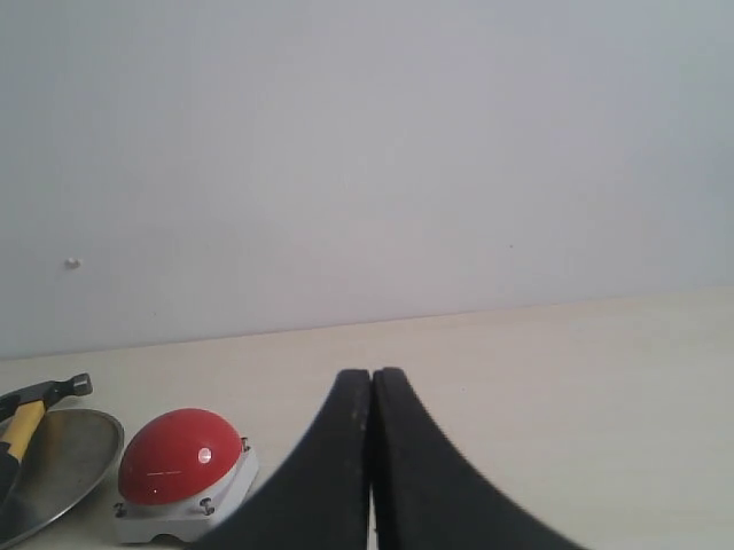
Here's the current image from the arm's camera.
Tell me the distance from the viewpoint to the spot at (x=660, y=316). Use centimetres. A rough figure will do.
61 cm
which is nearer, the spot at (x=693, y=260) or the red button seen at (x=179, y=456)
The red button seen at (x=179, y=456)
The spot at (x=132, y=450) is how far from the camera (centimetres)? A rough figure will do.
41 cm
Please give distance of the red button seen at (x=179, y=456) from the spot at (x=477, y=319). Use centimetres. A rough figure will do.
38 cm
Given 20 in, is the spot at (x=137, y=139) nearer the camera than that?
No
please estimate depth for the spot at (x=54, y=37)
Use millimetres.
599 mm
